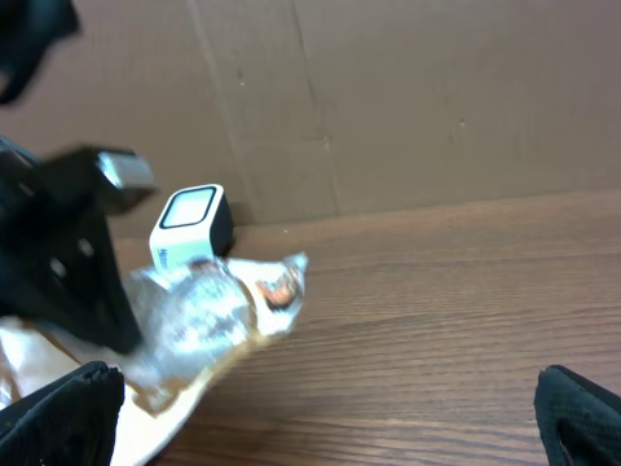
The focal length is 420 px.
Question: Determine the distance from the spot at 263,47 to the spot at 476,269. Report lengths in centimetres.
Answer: My estimate is 40.1 centimetres.

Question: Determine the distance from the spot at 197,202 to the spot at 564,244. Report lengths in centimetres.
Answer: My estimate is 47.4 centimetres.

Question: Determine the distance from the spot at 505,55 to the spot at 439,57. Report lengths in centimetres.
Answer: My estimate is 7.9 centimetres.

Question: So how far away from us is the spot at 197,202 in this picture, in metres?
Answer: The spot at 197,202 sits about 0.611 metres away.

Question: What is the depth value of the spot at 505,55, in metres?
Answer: About 0.498 metres from the camera.

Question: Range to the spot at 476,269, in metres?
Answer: About 0.438 metres from the camera.

